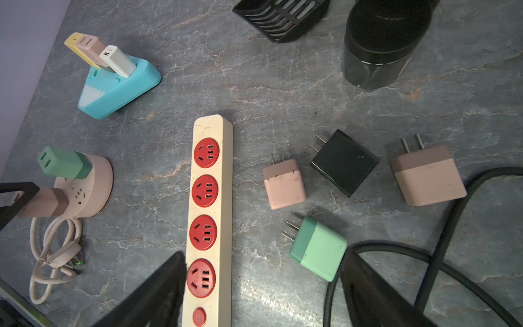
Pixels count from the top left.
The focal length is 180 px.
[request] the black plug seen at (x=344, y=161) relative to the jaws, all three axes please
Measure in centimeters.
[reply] 8.3 to the right, 0.2 up, 10.6 forward
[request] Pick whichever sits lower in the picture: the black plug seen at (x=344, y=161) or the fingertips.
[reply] the fingertips
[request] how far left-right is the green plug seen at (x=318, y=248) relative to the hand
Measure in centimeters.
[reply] 5.4 to the right
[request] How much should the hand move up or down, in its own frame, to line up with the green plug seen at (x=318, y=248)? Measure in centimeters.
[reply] 6.4 down
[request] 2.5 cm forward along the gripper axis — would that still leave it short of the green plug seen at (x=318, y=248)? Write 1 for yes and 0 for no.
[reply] 1
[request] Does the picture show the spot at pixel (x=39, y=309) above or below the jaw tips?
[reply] below
